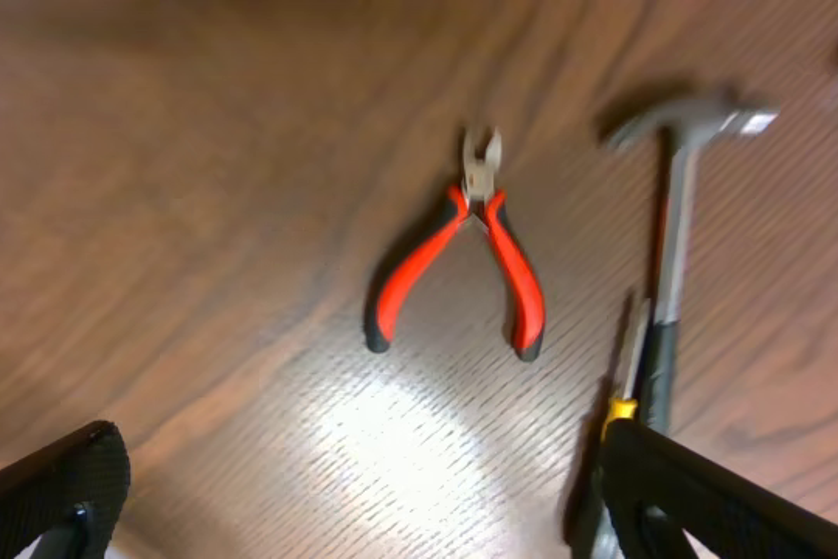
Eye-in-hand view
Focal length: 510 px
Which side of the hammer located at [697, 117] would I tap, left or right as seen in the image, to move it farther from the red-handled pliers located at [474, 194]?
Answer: Left.
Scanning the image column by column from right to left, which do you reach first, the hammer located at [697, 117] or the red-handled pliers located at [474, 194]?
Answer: The hammer.
